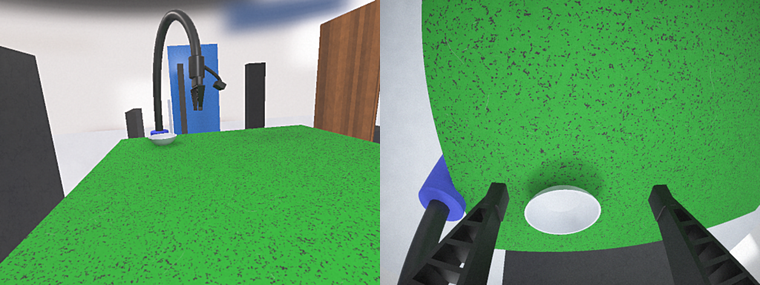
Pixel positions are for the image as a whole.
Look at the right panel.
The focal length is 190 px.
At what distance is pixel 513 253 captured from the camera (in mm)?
660

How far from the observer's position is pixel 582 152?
0.828 feet

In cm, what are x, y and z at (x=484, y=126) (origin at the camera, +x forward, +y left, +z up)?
(21.9, 10.4, 1.9)

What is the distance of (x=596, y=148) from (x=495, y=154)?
134 mm

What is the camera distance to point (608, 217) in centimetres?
34.1

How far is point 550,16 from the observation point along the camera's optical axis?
16.1 cm

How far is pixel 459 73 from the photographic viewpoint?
180 millimetres

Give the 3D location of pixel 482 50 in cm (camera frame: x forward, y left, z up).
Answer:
(17.1, 9.0, 9.5)

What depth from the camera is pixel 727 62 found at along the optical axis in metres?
0.19

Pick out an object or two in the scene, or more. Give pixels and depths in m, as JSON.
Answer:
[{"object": "bowl", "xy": [562, 210], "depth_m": 0.309}]

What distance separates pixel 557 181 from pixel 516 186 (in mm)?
62

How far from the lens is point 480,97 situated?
0.652ft

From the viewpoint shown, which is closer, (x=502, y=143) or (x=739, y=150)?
(x=502, y=143)

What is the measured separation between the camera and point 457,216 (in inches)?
11.06

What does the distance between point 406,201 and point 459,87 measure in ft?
5.35

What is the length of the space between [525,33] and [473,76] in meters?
0.07

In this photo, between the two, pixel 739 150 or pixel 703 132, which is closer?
pixel 703 132

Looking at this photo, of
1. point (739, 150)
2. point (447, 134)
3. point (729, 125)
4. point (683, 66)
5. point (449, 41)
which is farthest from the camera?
point (739, 150)
